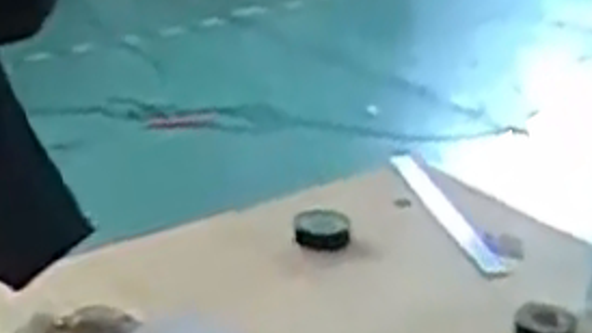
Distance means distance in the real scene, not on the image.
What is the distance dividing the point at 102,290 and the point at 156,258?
0.064 m

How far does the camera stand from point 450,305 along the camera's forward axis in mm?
1287

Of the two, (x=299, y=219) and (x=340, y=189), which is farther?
(x=340, y=189)

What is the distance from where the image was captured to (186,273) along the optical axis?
4.114ft

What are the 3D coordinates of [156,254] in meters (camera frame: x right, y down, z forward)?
(-0.137, 0.086, 1.236)

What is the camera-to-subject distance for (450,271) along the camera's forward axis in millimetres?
1298

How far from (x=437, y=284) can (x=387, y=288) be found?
5.0cm

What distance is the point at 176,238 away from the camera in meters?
1.258

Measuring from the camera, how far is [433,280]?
1.293 meters

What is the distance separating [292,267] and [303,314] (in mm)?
50

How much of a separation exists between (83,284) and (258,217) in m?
0.207

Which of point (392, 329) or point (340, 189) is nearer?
point (392, 329)

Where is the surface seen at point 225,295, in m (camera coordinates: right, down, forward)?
(-0.071, 0.130, 1.276)

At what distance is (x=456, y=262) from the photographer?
1.299 meters

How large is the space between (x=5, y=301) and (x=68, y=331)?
0.697 feet

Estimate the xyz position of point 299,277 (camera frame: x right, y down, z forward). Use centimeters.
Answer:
(0.3, 11.2, 127.6)

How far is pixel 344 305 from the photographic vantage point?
4.231 feet

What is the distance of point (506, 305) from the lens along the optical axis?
1284 mm

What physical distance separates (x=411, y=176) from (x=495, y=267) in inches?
5.72

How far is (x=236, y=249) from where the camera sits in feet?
4.223
